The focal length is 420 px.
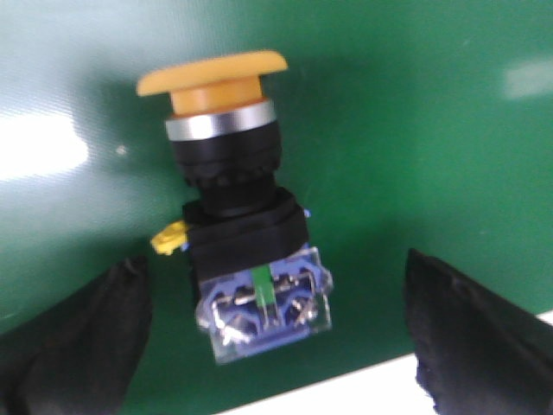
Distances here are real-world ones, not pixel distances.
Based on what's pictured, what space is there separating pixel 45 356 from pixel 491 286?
14.3cm

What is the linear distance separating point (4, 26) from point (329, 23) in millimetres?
86

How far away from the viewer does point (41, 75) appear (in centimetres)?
11.3

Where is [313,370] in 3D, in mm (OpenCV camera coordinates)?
(13, 64, 150)

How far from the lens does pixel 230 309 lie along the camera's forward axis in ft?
0.356

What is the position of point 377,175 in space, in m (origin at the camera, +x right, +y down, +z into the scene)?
(0.032, -0.004, 0.137)

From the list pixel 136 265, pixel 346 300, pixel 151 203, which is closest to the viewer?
pixel 136 265

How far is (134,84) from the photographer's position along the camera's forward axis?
0.118 metres

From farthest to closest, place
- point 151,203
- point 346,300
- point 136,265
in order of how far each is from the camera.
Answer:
1. point 346,300
2. point 151,203
3. point 136,265

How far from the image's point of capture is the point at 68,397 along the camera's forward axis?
7.5 cm

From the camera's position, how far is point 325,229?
13.9 centimetres

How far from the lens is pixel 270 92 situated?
0.410 feet

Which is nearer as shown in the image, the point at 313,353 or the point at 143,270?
the point at 143,270

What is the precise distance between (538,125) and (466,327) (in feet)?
0.288

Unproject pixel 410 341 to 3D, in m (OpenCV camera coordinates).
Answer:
(0.049, 0.057, 0.157)

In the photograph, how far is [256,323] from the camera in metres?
0.110

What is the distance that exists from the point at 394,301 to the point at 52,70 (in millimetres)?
130

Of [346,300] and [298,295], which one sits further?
[346,300]

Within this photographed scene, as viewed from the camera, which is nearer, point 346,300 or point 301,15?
point 301,15

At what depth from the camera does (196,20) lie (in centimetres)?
11.9

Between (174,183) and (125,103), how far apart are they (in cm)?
2.6

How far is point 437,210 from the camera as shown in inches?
5.63
